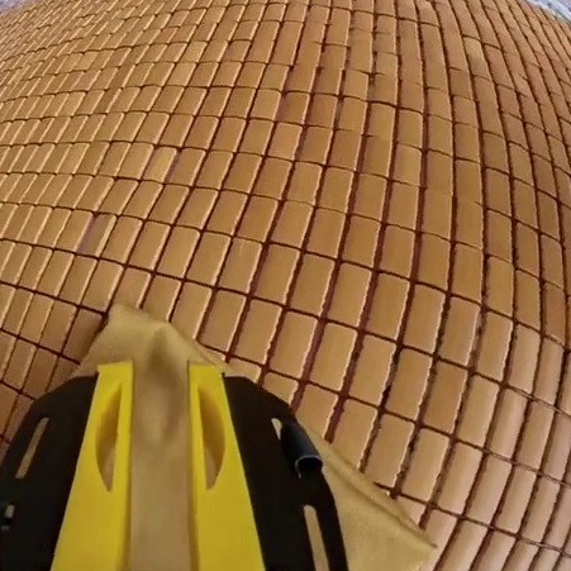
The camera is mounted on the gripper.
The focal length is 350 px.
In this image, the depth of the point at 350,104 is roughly 32 cm.
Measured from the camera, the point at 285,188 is 28 cm away.
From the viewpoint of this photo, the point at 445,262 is 25 cm away.
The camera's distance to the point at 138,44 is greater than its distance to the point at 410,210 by 11 cm.
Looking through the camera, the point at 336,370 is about 23 cm away.
